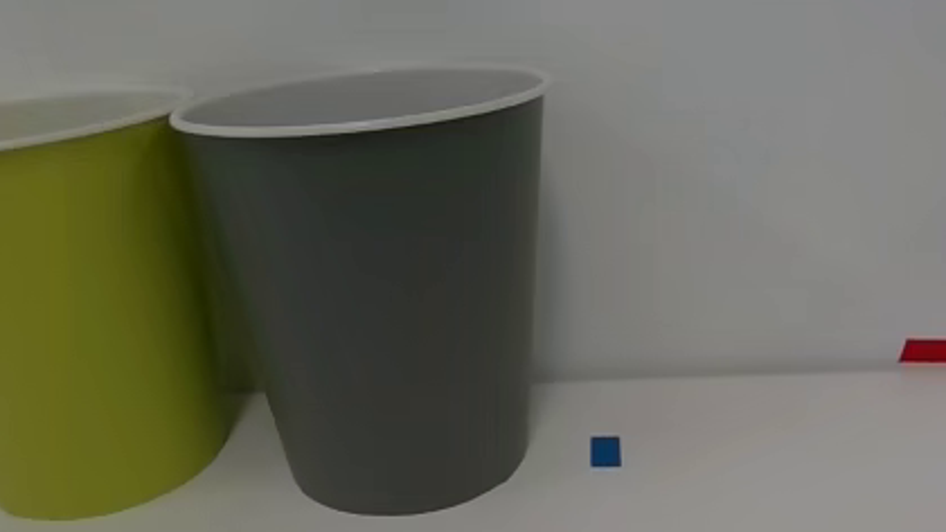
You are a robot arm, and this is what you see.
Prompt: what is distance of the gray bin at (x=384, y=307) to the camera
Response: approximately 45.5 centimetres

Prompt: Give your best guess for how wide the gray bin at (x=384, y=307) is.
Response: approximately 17.1 centimetres

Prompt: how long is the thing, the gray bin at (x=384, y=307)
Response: approximately 28.4 centimetres

